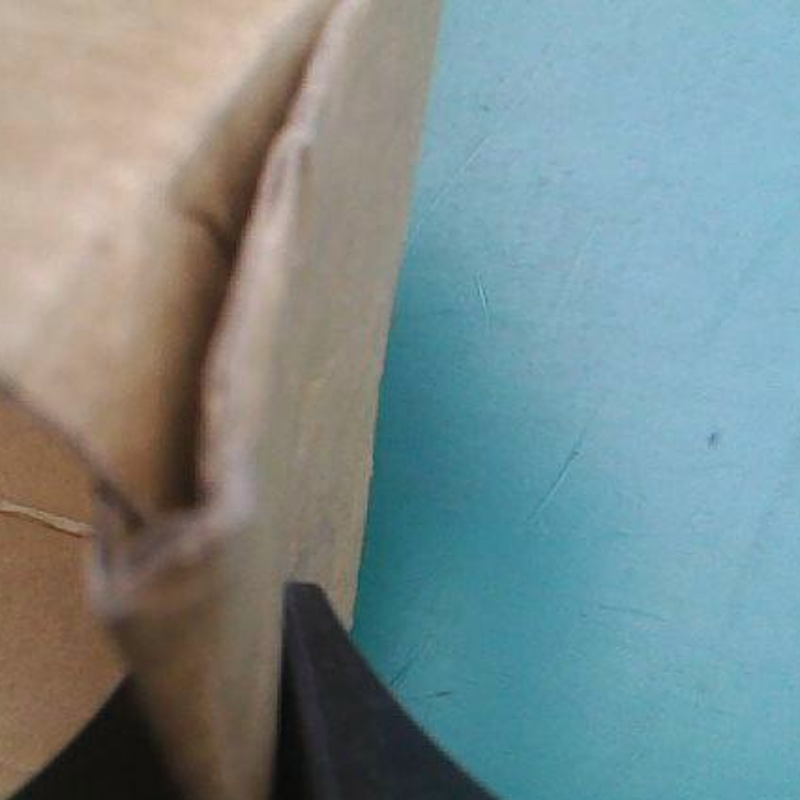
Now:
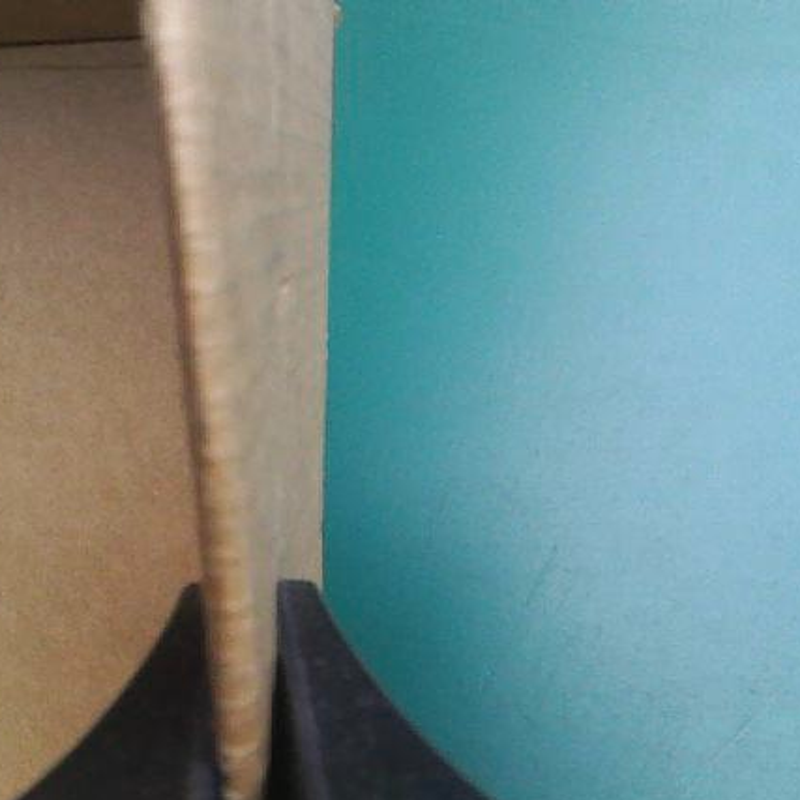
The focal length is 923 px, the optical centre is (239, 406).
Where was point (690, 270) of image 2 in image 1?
out of view
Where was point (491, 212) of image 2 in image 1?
out of view
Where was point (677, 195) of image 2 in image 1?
out of view
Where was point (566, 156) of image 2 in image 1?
out of view
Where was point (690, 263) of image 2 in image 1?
out of view
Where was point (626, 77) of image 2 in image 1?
out of view
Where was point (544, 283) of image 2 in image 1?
out of view
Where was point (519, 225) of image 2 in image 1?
out of view
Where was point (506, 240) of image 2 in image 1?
out of view
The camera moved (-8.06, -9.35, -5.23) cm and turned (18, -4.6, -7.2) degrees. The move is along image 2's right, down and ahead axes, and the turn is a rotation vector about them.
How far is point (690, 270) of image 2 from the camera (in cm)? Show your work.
Match in image 1: out of view, so can't triangulate
Depth: about 39.2 cm
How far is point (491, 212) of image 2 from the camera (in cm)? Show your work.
Match in image 1: out of view, so can't triangulate
Depth: about 42.9 cm
